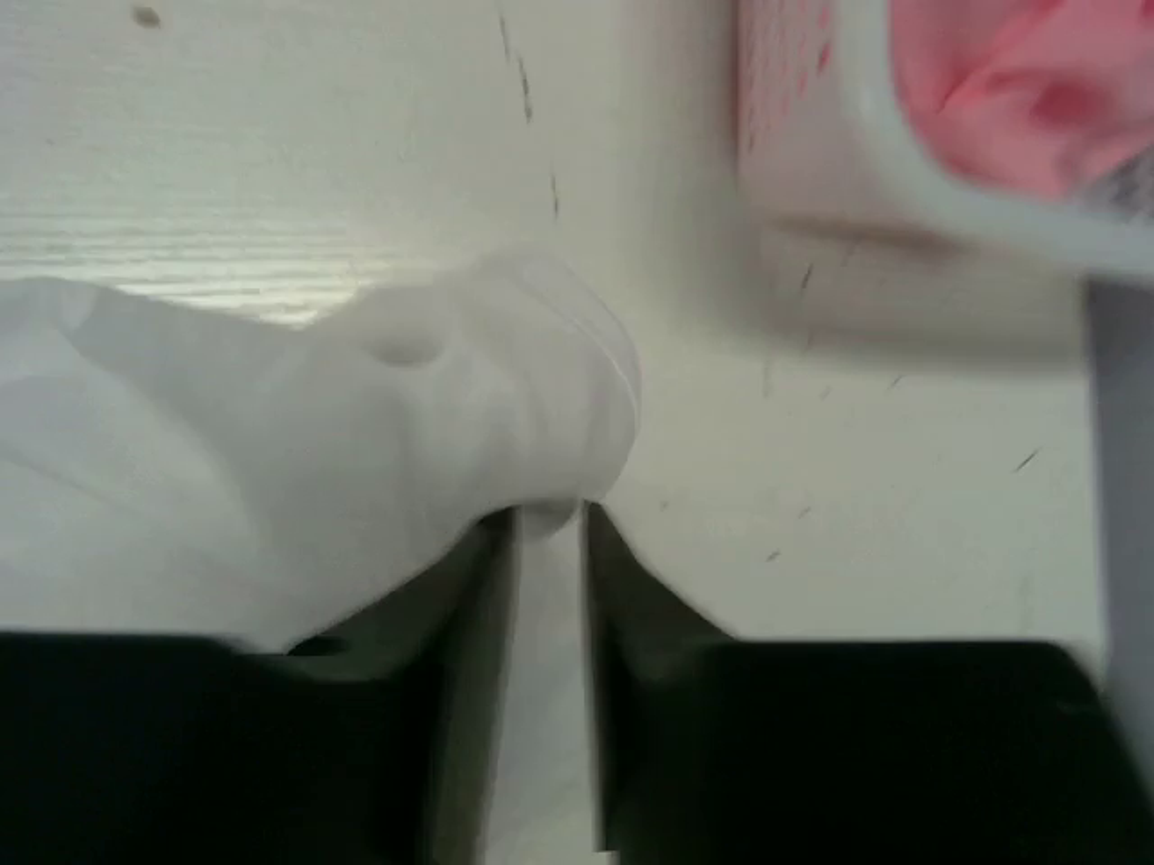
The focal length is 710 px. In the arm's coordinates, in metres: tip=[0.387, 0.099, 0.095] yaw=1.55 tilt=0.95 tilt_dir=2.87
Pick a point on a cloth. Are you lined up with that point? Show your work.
Cloth: at (1028, 94)
Spot straight below the gripper: (473, 499)
Error right in the picture ≈ 0.186 m
Error up in the picture ≈ 0.143 m
Picture right, in the arm's axes = (cos(yaw), sin(yaw)) = (cos(1.55), sin(1.55)) = (0.021, 1.000)
Picture up, in the arm's axes = (-sin(yaw), cos(yaw)) = (-1.000, 0.021)
Move = error right · picture right + error up · picture up = 0.186 · (0.021, 1.000) + 0.143 · (-1.000, 0.021) = (-0.139, 0.189) m
New position = tip + move = (0.387, 0.099) + (-0.139, 0.189) = (0.248, 0.288) m
Length of the move = √((-0.139)² + 0.189²) = 0.235 m
Lined up (within 0.02 m)? 0.235 ≥ 0.02, so no
